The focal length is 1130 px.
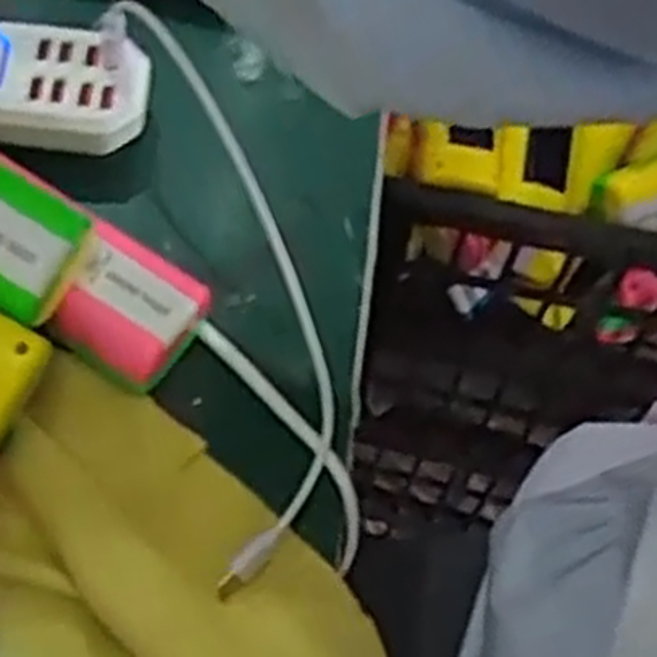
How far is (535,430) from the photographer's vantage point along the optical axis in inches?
30.23

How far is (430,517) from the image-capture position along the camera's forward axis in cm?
91.4

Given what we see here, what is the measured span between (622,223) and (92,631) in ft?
1.20

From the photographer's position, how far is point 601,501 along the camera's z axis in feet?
1.30

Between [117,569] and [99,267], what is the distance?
0.11m

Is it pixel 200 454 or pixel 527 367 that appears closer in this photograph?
pixel 200 454

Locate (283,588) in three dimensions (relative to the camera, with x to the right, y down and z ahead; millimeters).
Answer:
(-15, 85, 364)

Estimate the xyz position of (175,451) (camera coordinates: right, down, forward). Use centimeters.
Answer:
(-5.3, 4.3, 38.7)

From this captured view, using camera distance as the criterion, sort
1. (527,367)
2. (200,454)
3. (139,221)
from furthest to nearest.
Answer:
1. (527,367)
2. (139,221)
3. (200,454)

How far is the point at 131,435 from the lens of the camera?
0.39 m

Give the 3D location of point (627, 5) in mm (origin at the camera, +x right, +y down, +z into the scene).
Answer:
(69, -75, 280)

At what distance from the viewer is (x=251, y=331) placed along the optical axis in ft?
1.41

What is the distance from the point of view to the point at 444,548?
0.92m

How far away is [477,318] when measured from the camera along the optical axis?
0.66 metres

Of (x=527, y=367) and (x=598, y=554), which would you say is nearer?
(x=598, y=554)

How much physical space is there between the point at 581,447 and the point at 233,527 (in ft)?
0.56

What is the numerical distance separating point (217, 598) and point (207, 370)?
89 millimetres

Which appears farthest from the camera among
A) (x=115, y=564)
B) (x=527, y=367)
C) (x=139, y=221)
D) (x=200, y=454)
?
(x=527, y=367)

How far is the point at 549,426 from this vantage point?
749 millimetres

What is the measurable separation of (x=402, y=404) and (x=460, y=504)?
0.536 feet

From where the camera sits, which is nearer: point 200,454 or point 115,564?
point 115,564

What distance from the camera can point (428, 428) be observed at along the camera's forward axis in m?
0.79

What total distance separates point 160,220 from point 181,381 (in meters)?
0.08
